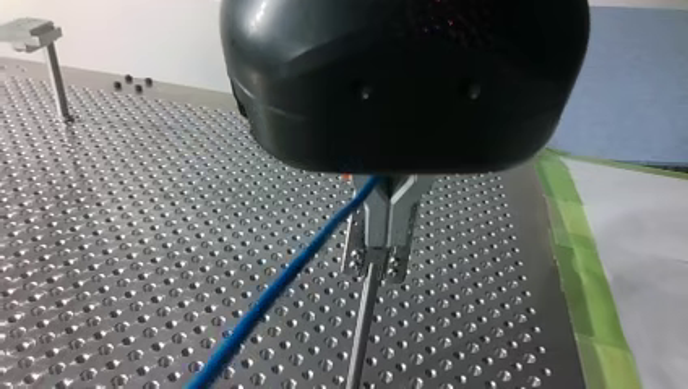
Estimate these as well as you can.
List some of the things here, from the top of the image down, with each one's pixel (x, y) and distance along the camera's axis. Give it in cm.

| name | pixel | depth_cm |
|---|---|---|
| metal post stand | [25, 34] | 47.5 |
| green tape | [607, 360] | 35.8 |

